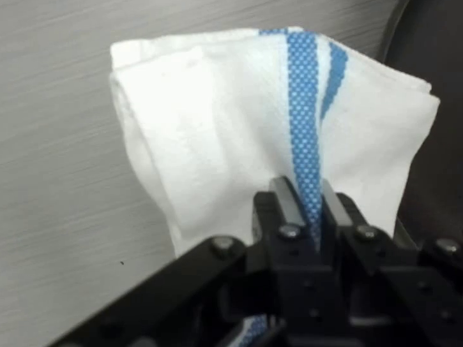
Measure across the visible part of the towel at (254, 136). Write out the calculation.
True size: about 12.3 cm
Endpoints: (126, 149), (433, 120)
Size in pixels = sqrt((433 - 126)^2 + (149 - 120)^2) = 308 px
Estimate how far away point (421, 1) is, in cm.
32.2
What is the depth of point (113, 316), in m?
0.093
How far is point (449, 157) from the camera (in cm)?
35.5
